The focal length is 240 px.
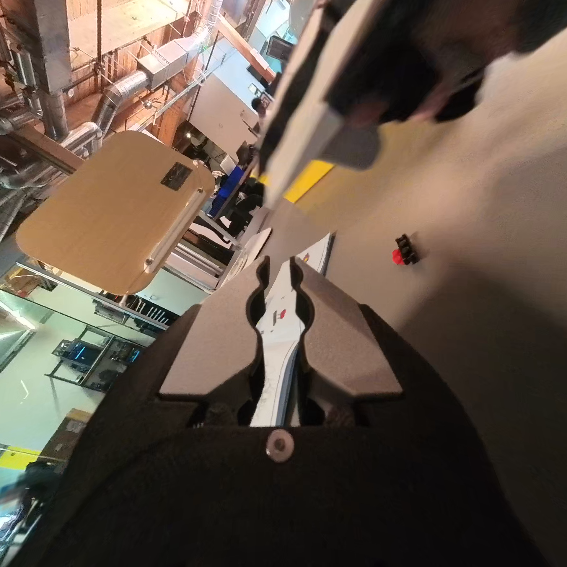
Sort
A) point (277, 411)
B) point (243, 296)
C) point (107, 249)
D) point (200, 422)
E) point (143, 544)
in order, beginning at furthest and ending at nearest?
point (107, 249), point (277, 411), point (243, 296), point (200, 422), point (143, 544)

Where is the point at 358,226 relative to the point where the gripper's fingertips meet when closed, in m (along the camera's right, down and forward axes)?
(0.078, -0.044, 0.097)

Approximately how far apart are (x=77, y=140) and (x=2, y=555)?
5304 mm

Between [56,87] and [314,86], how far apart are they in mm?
3626

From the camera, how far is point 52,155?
2418mm

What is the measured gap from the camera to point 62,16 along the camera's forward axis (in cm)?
197.8

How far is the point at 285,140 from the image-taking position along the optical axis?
132 mm

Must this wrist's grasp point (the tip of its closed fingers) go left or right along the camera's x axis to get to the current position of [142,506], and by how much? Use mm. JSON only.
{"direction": "left", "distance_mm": 25}

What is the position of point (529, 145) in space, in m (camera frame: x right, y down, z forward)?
(0.147, -0.083, 0.142)

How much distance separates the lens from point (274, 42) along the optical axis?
2.316 m

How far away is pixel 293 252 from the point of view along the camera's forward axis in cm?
35.6

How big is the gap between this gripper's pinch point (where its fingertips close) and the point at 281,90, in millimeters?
115

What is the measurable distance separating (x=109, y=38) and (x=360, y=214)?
202.39 inches

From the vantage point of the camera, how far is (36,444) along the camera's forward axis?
4.682 m

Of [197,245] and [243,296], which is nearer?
[243,296]

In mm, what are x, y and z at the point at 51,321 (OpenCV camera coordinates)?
(-4879, 797, 4997)

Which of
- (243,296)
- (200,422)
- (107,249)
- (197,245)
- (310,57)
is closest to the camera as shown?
(200,422)

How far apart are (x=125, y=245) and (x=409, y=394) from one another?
1.745 ft

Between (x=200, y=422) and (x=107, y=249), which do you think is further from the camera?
(x=107, y=249)

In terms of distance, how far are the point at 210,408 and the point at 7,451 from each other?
749.6cm

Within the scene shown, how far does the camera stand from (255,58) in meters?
4.969

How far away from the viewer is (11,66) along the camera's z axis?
207.7 centimetres

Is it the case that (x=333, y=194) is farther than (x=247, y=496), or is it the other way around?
(x=333, y=194)

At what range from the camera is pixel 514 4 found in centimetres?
10.3

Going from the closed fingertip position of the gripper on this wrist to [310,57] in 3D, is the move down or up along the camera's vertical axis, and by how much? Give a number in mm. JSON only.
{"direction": "up", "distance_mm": 118}

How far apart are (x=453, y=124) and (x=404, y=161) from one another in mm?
46

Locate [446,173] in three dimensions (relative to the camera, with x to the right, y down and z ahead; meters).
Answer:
(0.127, -0.086, 0.186)
